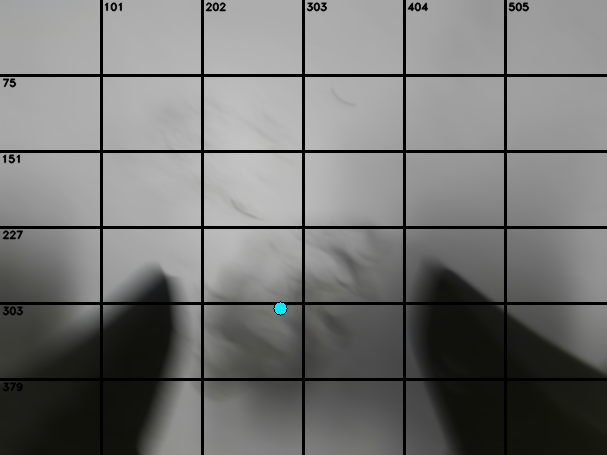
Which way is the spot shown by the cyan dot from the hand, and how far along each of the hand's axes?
The fingertips need to go 0.7 centimetres left, 2.5 centimetres down and 3.5 centimetres forward.
